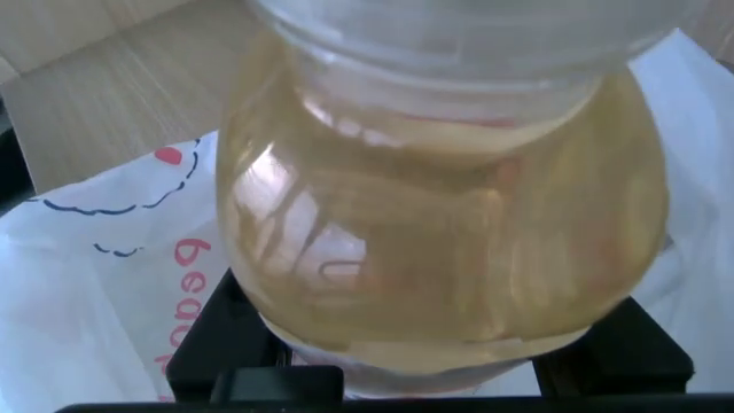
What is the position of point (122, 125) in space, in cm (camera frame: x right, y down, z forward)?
(-23.1, -7.4, 34.9)

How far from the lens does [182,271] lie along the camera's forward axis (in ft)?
0.583

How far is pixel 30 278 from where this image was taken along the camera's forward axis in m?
0.130

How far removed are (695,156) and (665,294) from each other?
6.8 centimetres

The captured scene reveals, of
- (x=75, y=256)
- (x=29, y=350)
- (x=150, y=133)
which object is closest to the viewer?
(x=29, y=350)

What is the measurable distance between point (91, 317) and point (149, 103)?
288 mm

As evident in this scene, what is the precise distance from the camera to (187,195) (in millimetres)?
164

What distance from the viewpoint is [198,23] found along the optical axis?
462 mm

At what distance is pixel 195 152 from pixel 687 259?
0.787 ft

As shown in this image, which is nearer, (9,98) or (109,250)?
(109,250)

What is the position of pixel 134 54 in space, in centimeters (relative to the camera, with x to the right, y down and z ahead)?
(-27.2, -17.5, 43.2)

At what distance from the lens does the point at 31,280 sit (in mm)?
130

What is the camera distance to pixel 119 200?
151 mm

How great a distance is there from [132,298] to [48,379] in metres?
0.050

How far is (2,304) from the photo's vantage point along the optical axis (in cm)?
12.1

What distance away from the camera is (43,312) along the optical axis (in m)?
0.127
